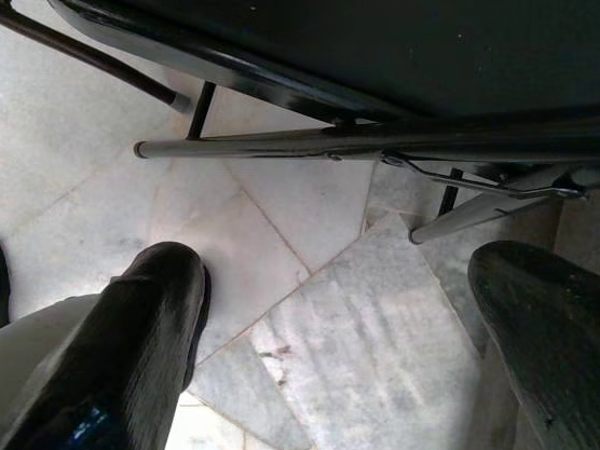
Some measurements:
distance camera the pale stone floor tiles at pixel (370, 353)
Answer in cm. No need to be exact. The pale stone floor tiles at pixel (370, 353) sits about 65 cm away.
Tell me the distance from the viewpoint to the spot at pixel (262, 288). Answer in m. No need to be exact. I'd say 0.64 m.
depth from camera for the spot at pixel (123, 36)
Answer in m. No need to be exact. Roughly 0.25 m.
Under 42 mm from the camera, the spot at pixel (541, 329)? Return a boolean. false
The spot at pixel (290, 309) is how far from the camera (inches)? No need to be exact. Roughly 25 in from the viewpoint.
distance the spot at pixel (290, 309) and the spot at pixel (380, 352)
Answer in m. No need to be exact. Roughly 0.15 m in a straight line.
